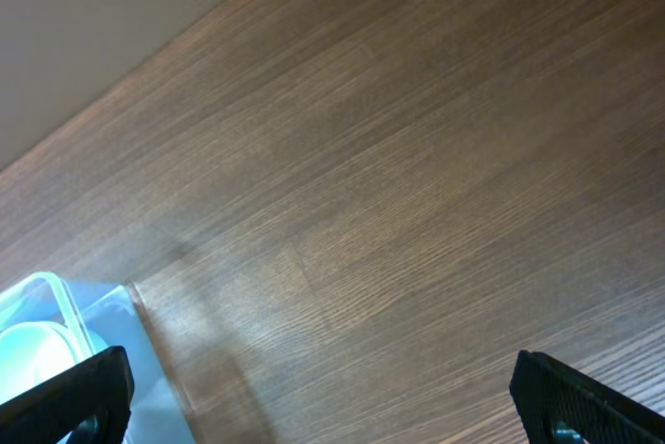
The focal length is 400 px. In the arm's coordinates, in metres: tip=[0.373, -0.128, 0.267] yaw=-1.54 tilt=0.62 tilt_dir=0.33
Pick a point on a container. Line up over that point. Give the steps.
Container: pixel (33, 350)
Going straight down, the gripper lands at: (397, 307)
Error right in the picture ≈ -0.349 m
Error up in the picture ≈ -0.046 m
Picture right, in the arm's axes = (cos(yaw), sin(yaw)) = (cos(-1.54), sin(-1.54)) = (0.031, -1.000)
Picture up, in the arm's axes = (-sin(yaw), cos(yaw)) = (1.000, 0.031)
Move = error right × picture right + error up × picture up = -0.349 × (0.031, -1.000) + (-0.046) × (1.000, 0.031) = (-0.057, 0.348) m
Goal = tip + move = (0.373, -0.128) + (-0.057, 0.348) = (0.316, 0.220) m
Distance to move = √((-0.057)² + 0.348²) = 0.353 m
Already lined up (within 0.02 m)? 0.353 ≥ 0.02, so no
